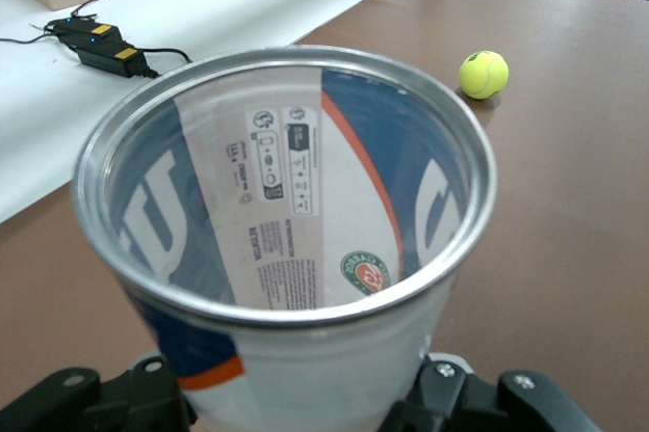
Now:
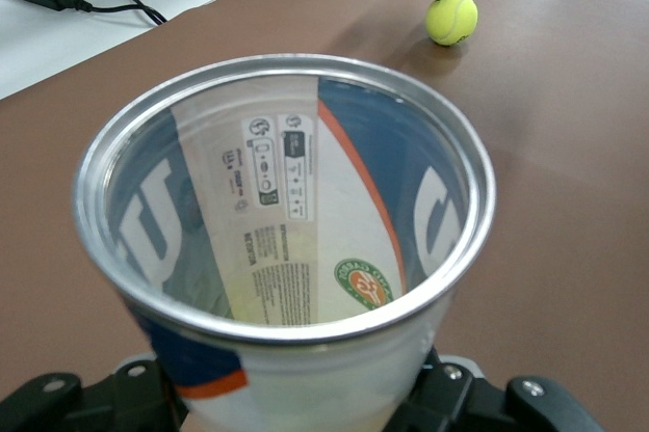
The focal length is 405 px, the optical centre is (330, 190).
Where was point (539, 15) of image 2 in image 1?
[565, 62]
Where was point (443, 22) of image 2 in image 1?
[477, 80]
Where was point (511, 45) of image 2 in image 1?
[540, 95]
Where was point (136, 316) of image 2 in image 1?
on the gripper
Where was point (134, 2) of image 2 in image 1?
hidden
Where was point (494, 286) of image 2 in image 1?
[539, 338]
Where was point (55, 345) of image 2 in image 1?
hidden
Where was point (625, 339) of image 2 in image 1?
out of view
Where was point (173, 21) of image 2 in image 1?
hidden
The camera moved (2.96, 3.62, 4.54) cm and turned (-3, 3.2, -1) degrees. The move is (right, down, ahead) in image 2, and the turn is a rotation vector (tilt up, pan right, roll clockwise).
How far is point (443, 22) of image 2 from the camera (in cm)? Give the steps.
In image 1: (477, 80)
Lens distortion: small
Corrected for the turn = (477, 80) rotated by (3, -3.2, 1) degrees = (456, 62)
Parallax in y = 62 − 22 = 40 px
Pixels from centre = 62 − 190 = -128 px
Depth = (focal length × move down − pixels from centre × move ahead) / parallax = (405 × 3.62 − (-128) × 4.54) / 40 = (1466.1 − (-581.12)) / 40 = 2047.22 / 40 = 51.2 cm
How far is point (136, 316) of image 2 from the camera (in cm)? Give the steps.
In image 1: it moves with the camera, so can't triangulate
Estimated depth ≈ 8.3 cm
